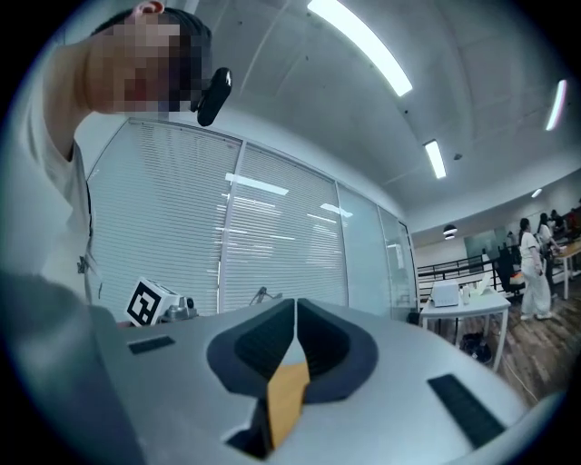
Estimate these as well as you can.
So how far away from us is the spot at (177, 189) in this picture? -> 26.8 inches
Looking at this photo, what's the depth of the spot at (403, 260)? -> 96.3 inches
Which one is closer up, the spot at (274, 287) or the spot at (190, 310)? -> The spot at (190, 310)
In three-dimensional space, how far apart are the spot at (190, 310) and the spot at (403, 260)? -> 133.5 inches
Compute the depth difference, the spot at (345, 138) minus the spot at (317, 200). -> 34.4 inches
Find the distance between the spot at (191, 235) and the spot at (345, 138). -> 109.5 inches
